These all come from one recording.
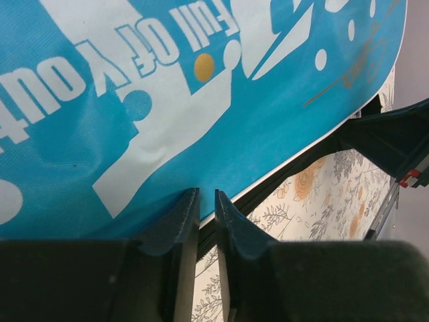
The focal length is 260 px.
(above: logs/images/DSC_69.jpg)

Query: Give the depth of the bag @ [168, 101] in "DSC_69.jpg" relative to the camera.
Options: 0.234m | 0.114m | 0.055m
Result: 0.114m
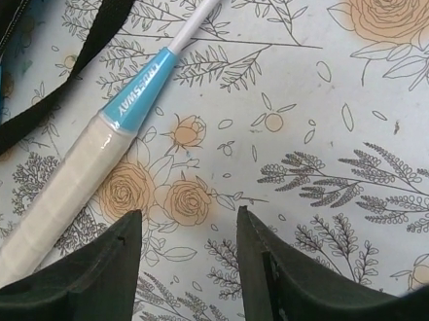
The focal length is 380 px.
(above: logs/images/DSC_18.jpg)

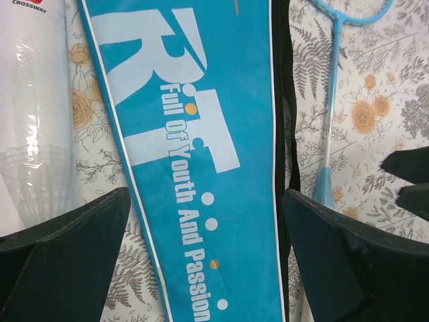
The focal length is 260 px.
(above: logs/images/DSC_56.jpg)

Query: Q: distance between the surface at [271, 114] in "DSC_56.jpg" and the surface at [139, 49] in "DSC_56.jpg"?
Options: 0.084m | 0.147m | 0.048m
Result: 0.147m
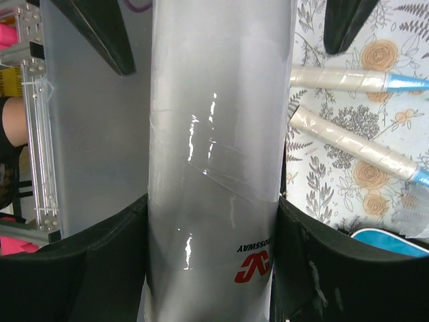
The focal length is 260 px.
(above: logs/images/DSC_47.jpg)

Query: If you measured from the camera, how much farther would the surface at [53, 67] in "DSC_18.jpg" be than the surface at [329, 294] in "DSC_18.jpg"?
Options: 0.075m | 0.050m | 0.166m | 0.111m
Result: 0.166m
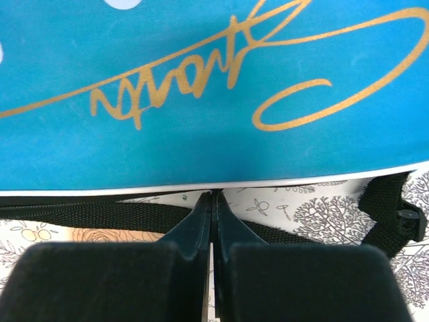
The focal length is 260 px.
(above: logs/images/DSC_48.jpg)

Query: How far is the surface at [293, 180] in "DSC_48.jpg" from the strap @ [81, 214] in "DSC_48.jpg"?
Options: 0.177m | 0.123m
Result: 0.123m
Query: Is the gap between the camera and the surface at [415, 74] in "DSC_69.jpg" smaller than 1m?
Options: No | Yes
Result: Yes
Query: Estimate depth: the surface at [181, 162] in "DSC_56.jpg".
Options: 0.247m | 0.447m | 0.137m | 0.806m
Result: 0.247m
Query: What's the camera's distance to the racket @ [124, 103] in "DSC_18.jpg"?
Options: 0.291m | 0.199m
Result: 0.199m
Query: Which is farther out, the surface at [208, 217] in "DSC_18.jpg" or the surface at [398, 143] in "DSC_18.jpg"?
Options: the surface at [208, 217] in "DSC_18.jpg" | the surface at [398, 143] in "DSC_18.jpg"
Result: the surface at [208, 217] in "DSC_18.jpg"
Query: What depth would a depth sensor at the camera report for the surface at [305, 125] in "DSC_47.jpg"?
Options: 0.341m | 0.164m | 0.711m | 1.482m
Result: 0.341m
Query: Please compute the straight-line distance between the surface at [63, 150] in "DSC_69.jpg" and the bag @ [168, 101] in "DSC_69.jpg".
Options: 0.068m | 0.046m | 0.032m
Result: 0.046m
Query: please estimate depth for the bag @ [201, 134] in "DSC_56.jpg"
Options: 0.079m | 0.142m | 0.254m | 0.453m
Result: 0.254m
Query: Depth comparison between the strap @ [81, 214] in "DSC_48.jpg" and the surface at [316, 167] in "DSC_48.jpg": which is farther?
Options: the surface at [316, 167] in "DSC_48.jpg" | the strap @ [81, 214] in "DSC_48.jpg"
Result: the strap @ [81, 214] in "DSC_48.jpg"
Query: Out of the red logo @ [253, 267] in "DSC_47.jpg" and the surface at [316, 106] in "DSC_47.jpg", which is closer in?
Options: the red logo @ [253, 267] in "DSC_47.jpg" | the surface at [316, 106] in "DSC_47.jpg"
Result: the red logo @ [253, 267] in "DSC_47.jpg"
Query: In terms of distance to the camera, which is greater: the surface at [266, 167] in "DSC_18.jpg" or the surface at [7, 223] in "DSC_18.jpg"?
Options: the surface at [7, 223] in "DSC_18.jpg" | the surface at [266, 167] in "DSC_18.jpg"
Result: the surface at [7, 223] in "DSC_18.jpg"
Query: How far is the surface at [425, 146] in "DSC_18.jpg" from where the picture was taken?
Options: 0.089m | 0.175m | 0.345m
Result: 0.175m
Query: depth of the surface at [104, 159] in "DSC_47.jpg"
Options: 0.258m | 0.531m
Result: 0.531m
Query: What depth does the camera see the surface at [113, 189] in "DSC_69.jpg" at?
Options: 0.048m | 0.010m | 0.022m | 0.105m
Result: 0.105m
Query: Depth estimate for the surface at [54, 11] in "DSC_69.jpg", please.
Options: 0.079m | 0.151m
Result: 0.079m
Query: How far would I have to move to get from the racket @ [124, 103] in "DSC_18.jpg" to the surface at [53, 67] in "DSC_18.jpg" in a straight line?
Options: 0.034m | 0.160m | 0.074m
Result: 0.074m
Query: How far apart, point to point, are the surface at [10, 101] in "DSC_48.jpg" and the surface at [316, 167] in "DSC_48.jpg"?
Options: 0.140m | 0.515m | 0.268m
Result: 0.140m
